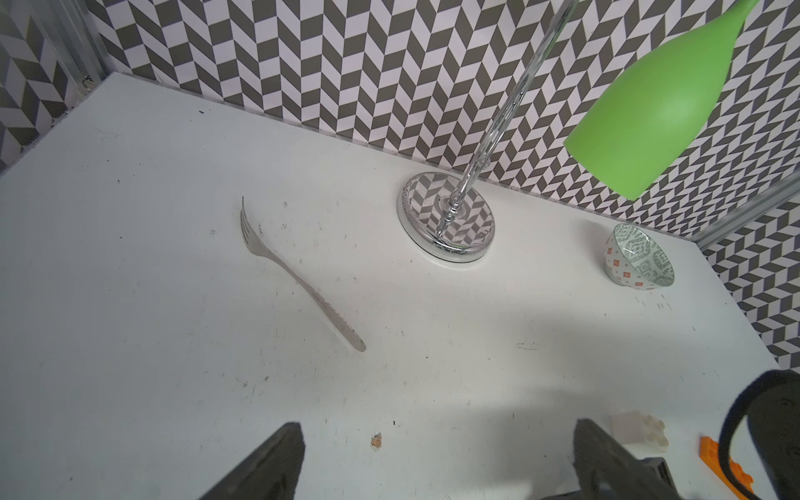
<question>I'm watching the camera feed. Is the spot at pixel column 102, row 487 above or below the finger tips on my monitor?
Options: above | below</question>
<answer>below</answer>
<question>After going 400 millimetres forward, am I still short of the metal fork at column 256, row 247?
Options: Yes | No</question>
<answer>No</answer>
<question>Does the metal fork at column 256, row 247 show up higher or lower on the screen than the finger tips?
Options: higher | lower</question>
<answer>higher</answer>
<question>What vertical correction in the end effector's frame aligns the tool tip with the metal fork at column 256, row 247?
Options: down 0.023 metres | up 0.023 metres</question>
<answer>down 0.023 metres</answer>
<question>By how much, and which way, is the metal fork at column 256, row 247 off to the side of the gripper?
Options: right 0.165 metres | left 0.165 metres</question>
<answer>left 0.165 metres</answer>
